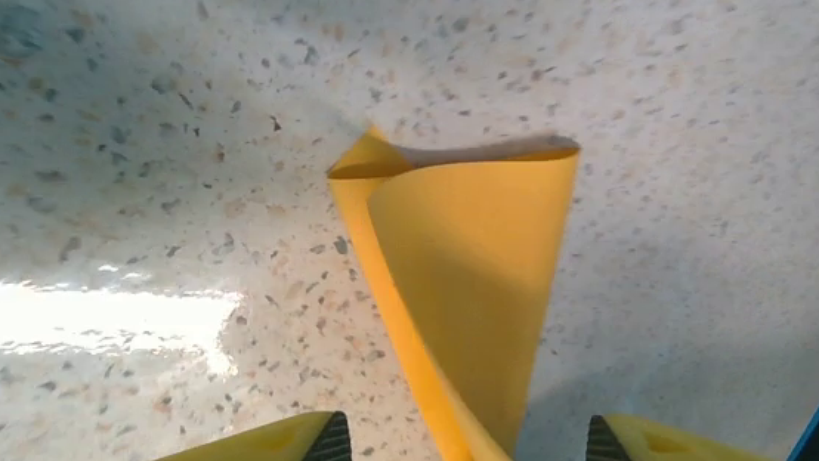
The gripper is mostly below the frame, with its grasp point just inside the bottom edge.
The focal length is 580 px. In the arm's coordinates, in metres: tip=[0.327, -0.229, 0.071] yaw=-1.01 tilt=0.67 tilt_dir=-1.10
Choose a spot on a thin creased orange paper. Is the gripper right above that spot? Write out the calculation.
Thin creased orange paper: at (454, 241)
Where the gripper would land: (307, 273)
Gap right in the image ≈ 0.041 m
Gap up in the image ≈ -0.006 m (as if seen from straight overhead; perspective puts the point's pixel above the landing spot)
Image right, in the arm's axes = (cos(yaw), sin(yaw)) = (cos(-1.01), sin(-1.01)) = (0.532, -0.847)
Image up, in the arm's axes = (-sin(yaw), cos(yaw)) = (0.847, 0.532)
Move = gap right × image right + gap up × image up = 0.041 × (0.532, -0.847) + (-0.006) × (0.847, 0.532) = (0.017, -0.038) m
New position = tip + move = (0.327, -0.229) + (0.017, -0.038) = (0.344, -0.267) m
Distance to move = √(0.017² + (-0.038)²) = 0.042 m
Lined up (within 0.02 m)? 0.042 ≥ 0.02, so no
